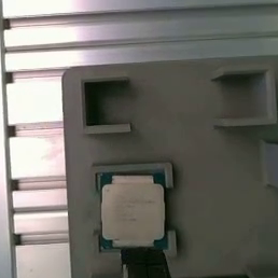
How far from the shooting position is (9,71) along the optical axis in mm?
313

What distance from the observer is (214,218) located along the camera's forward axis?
0.32m

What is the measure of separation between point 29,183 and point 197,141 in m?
0.13

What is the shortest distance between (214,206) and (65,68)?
5.85 inches

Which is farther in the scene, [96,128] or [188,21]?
[188,21]

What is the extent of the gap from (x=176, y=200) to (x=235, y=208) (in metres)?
0.04

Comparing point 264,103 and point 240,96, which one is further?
point 240,96

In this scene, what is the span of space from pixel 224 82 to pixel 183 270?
0.453 feet

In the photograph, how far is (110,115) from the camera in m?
0.31

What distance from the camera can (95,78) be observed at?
0.890 feet

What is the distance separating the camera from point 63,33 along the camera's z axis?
0.31 metres

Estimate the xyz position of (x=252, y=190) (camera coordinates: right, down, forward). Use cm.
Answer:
(8.2, 3.6, 31.8)

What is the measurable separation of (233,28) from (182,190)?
12.5 centimetres

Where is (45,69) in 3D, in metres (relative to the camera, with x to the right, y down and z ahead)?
(-0.069, -0.052, 0.313)

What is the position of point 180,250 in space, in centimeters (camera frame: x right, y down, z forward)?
(2.9, 7.9, 31.7)

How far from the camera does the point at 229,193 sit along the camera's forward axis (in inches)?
12.48

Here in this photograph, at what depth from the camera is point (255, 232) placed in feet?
1.05

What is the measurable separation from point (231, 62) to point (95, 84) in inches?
3.99

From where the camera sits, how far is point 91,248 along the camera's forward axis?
0.31 metres

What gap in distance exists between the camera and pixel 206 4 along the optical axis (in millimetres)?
314
